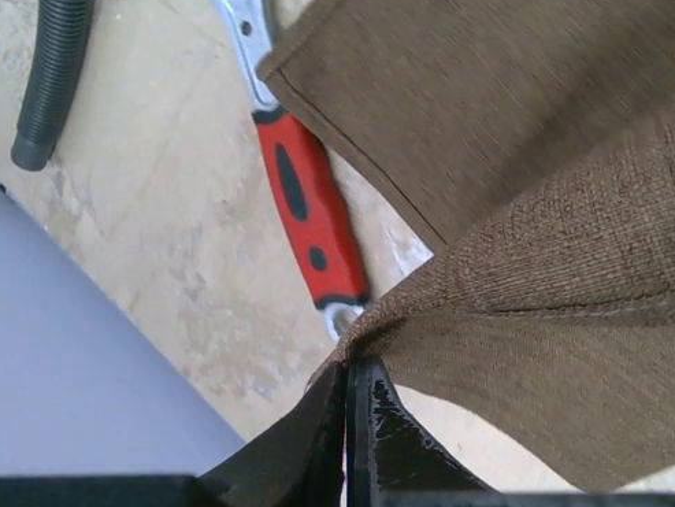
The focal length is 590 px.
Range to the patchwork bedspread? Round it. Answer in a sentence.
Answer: I can't see the patchwork bedspread here.
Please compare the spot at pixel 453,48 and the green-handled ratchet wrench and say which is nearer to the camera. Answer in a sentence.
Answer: I can't spot any green-handled ratchet wrench.
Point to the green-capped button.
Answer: I can't see the green-capped button here.
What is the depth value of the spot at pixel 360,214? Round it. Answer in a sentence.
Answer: Its depth is about 30 cm.
